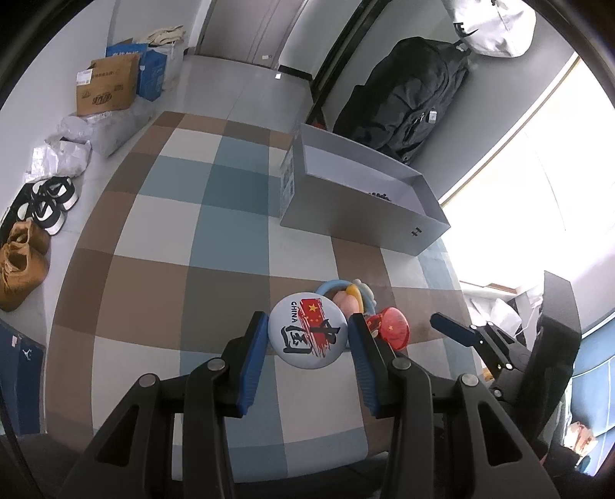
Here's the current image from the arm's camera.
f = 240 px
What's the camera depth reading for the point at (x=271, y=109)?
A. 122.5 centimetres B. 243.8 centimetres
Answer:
A
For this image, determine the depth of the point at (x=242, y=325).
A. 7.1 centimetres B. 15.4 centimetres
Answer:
B
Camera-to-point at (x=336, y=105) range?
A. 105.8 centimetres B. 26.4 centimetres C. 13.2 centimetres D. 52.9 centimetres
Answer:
A
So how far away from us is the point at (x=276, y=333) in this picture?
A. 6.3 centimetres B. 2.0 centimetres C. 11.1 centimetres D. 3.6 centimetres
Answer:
C
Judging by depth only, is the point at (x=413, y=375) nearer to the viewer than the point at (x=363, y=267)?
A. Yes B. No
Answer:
A
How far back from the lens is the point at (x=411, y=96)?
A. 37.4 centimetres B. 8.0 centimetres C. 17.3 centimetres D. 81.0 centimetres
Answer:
A
